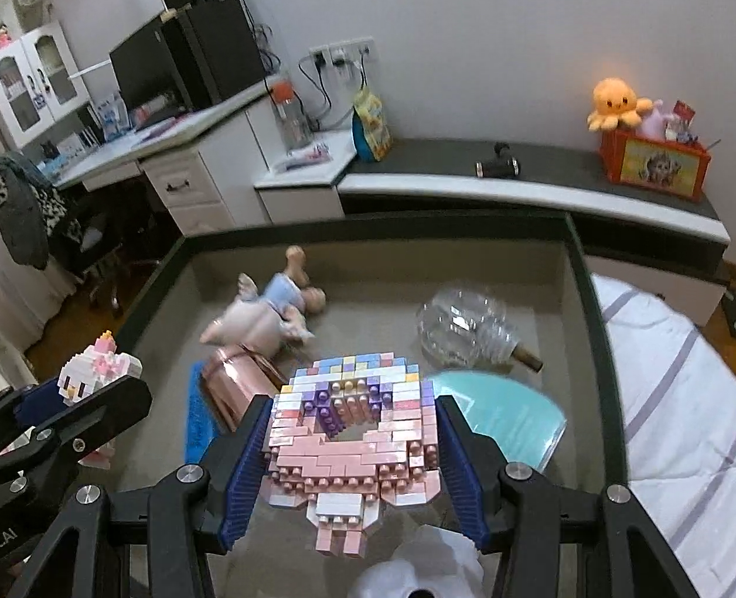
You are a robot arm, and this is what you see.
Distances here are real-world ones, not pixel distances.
Length of the straight line joining point 510,496 and point 305,20? No need to be exact.
approx 137 cm

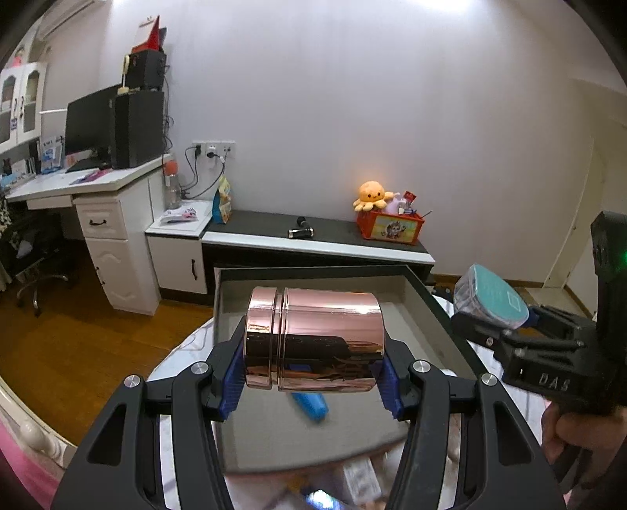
Length of the straight line joining point 246,300 and point 446,308? No need to be exact.
approx 33 cm

